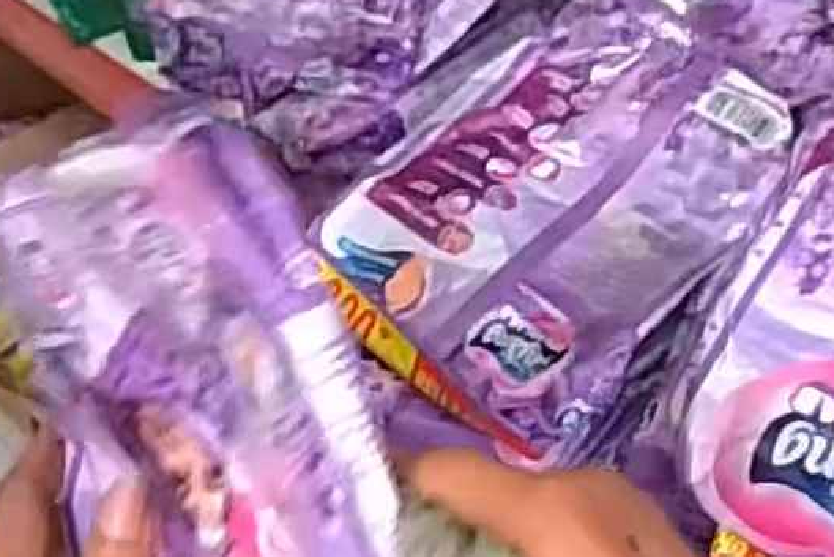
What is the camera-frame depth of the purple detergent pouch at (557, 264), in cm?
45.5
